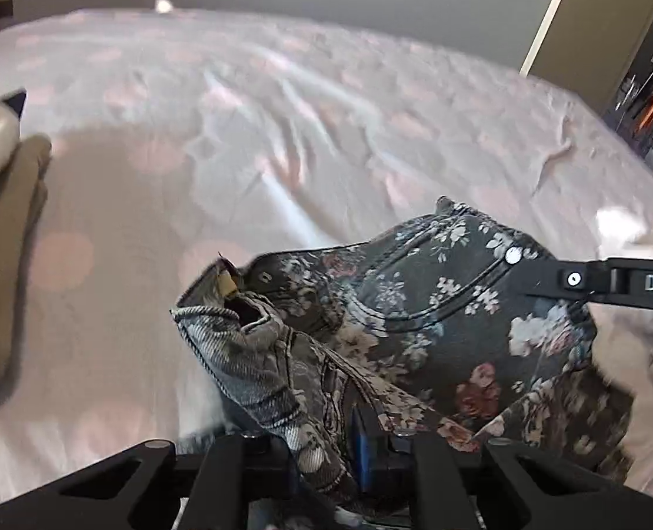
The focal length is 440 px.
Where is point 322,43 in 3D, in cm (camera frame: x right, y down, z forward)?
(-1.0, -48.0, 85.5)

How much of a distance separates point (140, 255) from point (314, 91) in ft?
1.383

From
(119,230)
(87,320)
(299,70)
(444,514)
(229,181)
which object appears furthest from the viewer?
(299,70)

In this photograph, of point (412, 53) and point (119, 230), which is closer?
point (119, 230)

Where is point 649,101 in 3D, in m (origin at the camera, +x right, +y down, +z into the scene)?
(2.814, -1.530, 2.868)

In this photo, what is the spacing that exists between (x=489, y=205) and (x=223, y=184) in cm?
33.8

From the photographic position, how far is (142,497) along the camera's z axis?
0.067m

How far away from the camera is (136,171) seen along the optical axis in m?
0.442

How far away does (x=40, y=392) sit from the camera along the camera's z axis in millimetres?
263

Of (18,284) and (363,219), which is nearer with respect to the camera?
(18,284)

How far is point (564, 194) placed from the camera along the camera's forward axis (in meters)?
0.633

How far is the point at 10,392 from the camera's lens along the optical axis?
0.835 ft

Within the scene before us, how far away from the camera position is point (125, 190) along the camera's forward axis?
0.419 meters

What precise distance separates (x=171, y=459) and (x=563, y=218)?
637 millimetres

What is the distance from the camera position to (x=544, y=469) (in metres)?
0.076

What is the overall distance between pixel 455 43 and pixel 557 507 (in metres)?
2.062

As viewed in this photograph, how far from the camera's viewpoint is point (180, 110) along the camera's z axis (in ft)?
1.785

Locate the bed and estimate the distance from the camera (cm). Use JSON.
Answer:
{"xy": [270, 112], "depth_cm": 58.2}
